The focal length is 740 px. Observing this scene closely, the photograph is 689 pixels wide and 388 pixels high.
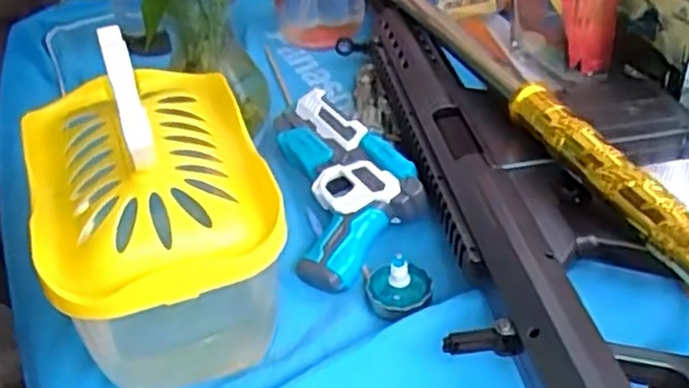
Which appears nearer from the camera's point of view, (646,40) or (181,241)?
(181,241)

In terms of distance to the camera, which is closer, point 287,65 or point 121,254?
point 121,254

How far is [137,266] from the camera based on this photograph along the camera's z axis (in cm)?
34.7

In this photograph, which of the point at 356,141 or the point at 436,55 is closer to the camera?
the point at 356,141

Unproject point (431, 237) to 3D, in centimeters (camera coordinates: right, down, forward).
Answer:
(5.6, 2.8, 48.1)

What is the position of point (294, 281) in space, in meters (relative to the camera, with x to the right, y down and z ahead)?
(-0.032, 0.056, 0.478)

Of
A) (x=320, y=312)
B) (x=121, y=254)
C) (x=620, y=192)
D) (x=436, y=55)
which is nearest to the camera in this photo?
(x=121, y=254)

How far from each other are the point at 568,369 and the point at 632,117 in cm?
23.4

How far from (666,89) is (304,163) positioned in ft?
0.863

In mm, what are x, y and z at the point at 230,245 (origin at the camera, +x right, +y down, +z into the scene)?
(-55, 25, 359)

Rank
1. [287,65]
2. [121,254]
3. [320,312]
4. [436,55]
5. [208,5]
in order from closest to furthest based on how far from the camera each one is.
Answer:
1. [121,254]
2. [320,312]
3. [208,5]
4. [436,55]
5. [287,65]

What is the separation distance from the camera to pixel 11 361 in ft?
2.803

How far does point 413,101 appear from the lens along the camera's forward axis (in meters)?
0.543

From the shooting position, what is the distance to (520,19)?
703mm

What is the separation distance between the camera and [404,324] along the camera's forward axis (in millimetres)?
422

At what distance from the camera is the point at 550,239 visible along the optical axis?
0.424 m

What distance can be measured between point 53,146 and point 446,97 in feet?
0.876

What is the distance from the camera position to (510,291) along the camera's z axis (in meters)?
0.394

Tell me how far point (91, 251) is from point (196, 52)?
0.242m

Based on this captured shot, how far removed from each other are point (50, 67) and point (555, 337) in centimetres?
54.1

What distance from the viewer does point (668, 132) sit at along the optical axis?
0.497 meters

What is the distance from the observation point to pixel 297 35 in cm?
72.0

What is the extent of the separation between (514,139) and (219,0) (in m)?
0.227
